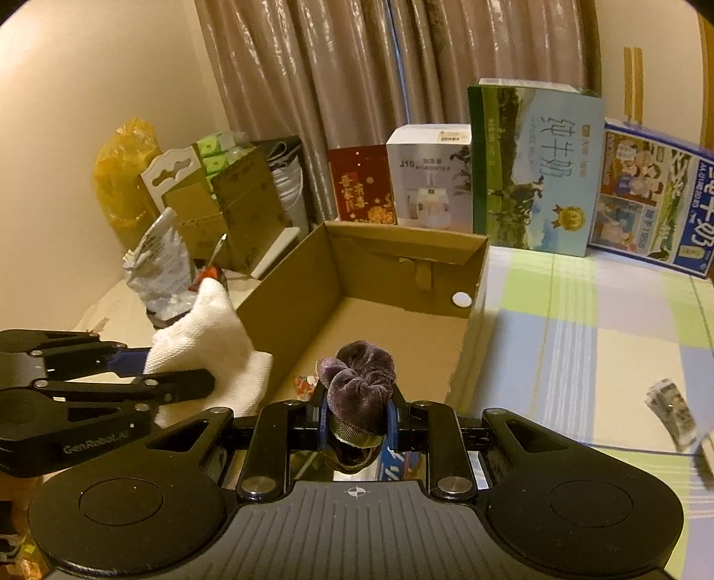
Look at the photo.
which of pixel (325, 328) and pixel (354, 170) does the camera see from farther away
pixel (354, 170)
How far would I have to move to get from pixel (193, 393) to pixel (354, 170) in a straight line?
18.8 inches
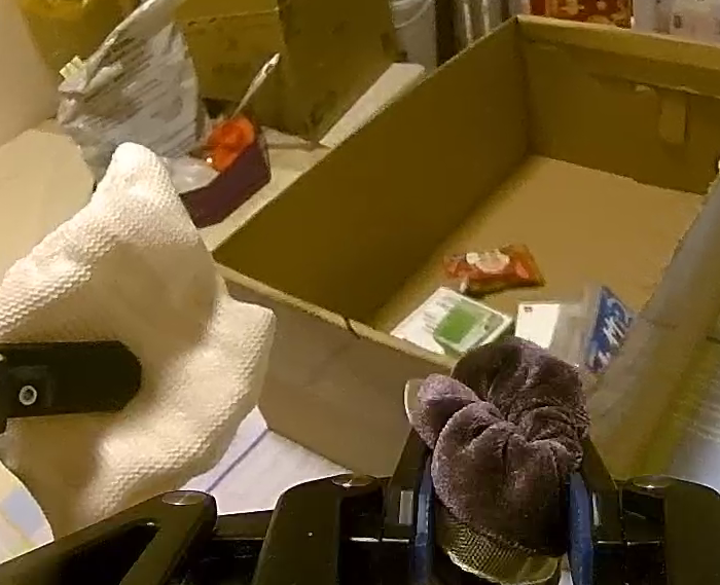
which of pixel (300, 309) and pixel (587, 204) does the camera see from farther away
pixel (587, 204)
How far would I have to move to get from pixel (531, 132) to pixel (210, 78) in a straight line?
35.0 inches
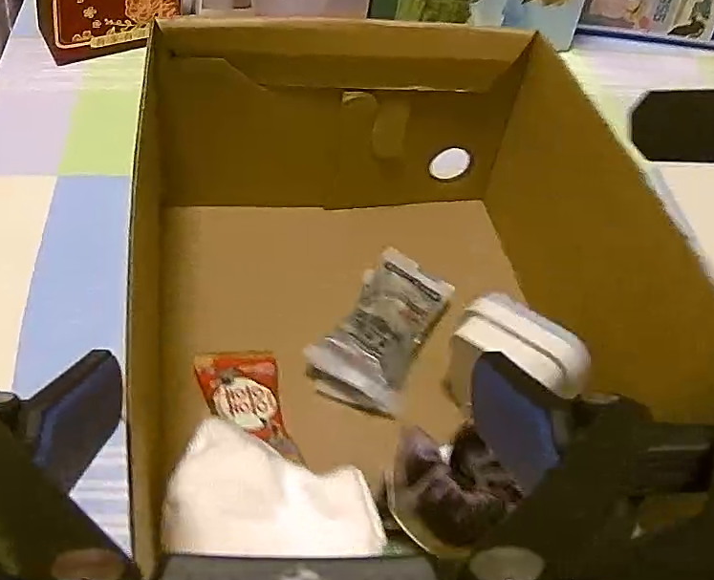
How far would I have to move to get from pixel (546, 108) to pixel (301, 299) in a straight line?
6.7 inches
